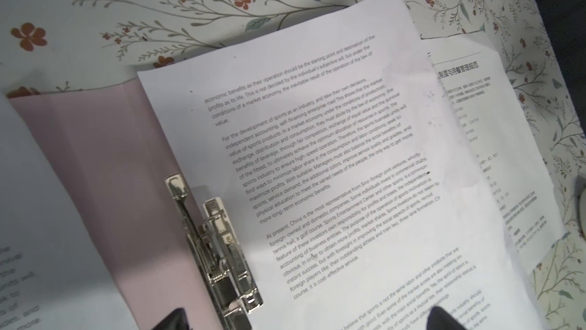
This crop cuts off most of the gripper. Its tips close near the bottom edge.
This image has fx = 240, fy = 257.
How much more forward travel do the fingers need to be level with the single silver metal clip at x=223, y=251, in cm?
Roughly 5.8 cm ahead of the tips.
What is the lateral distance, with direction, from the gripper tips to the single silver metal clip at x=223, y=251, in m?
Roughly 0.052 m left.
